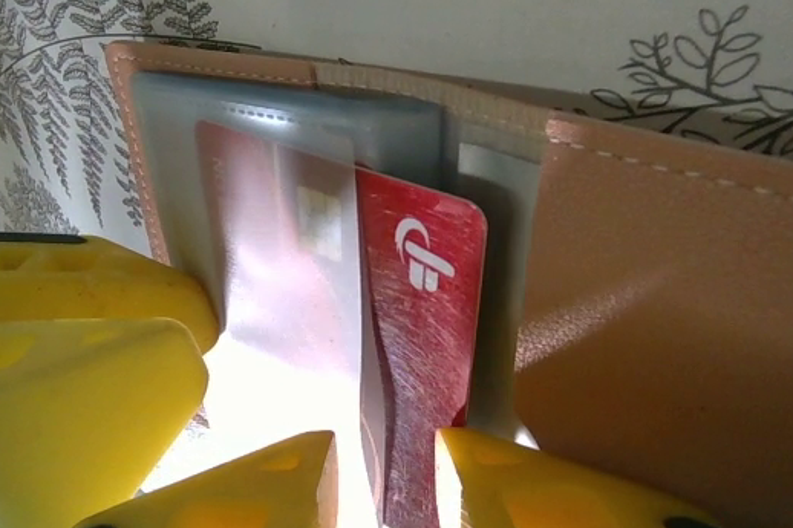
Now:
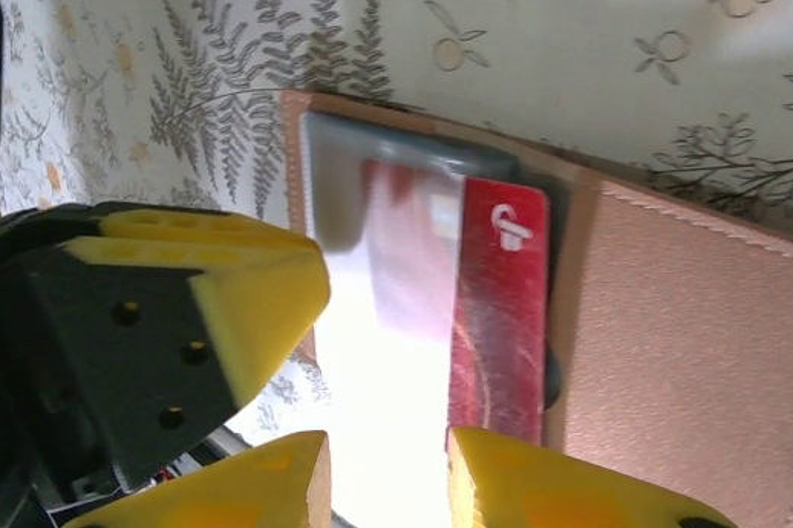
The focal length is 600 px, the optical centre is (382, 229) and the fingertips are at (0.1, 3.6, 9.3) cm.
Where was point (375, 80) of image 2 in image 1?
[194, 9]
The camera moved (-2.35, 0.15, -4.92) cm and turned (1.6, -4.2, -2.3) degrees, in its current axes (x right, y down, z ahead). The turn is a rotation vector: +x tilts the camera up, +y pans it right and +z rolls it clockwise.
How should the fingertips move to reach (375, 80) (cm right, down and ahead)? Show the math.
Same point in image 1: (194, 9)
Lens distortion: small
With the camera's turn undone = (194, 9) rotated by (-1.6, 4.2, 2.3) degrees = (251, 26)
Disparity in x = 251 - 375 = -124 px
Pixels from centre = 251 - 382 = -131 px
Depth = (focal length · move right - pixels from centre · move ahead) / disparity = (600 · (-2.35) - (-131) · (-4.92)) / (-124) = (-1410 - 644.52) / (-124) = -2054.52 / (-124) = 16.6 cm
Right of the camera = (x - centre x) · depth / focal length = (375 - 382) · 16.6 / 600 = -0.2 cm
Down from the camera = (y - centre y) · depth / focal length = (80 - 229) · 16.6 / 600 = -4.1 cm
From the fingertips = (right, down, depth) - fingertips = (-0.2, -4.1, 16.6) - (0.1, 3.6, 9.3) = (-0.3, -7.7, 7.3) cm
Between the fingers? no
